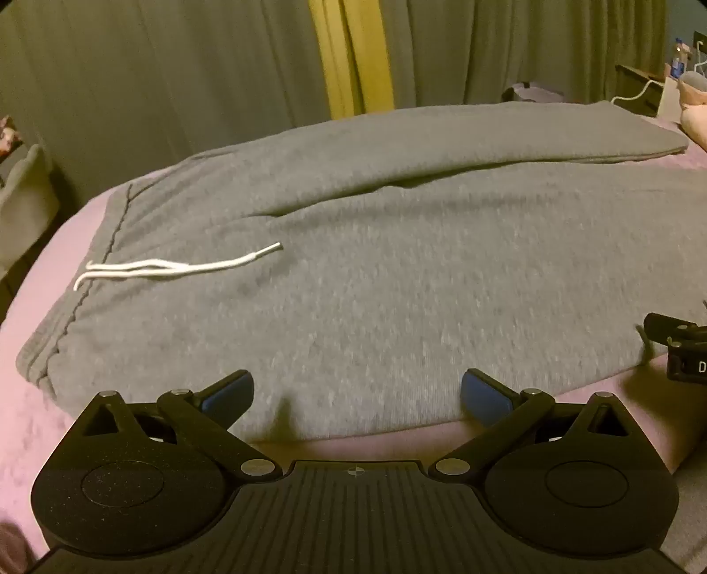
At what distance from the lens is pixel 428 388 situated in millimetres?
161

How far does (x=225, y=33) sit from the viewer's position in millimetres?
721

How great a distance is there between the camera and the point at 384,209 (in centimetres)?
21.8

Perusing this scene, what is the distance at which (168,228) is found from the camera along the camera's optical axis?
0.289m

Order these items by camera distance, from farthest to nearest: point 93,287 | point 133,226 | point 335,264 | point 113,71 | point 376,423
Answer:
point 113,71, point 133,226, point 93,287, point 335,264, point 376,423

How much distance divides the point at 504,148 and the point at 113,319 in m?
0.362

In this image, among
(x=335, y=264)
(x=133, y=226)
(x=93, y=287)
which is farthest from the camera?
(x=133, y=226)

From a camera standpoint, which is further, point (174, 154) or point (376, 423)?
point (174, 154)

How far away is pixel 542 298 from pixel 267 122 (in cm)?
107.7

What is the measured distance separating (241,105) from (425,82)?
61.4cm

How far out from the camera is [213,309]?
222 mm

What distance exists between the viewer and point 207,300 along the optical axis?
0.749 ft

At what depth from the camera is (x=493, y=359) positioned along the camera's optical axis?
6.54 inches

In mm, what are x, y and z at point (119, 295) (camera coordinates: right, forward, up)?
(-212, 249, 0)

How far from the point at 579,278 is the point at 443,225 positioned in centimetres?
9.9

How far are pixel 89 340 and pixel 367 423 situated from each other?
256 mm

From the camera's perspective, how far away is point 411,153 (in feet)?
0.787

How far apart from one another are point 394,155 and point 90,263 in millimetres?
336

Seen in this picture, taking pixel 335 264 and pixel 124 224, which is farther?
pixel 124 224

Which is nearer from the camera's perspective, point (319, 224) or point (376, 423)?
point (376, 423)

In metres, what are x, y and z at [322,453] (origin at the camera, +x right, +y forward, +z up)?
(-0.015, 0.158, -0.082)

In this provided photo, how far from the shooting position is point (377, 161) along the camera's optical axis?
0.790 ft

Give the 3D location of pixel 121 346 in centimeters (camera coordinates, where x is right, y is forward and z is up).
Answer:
(-19.1, 22.4, -4.2)
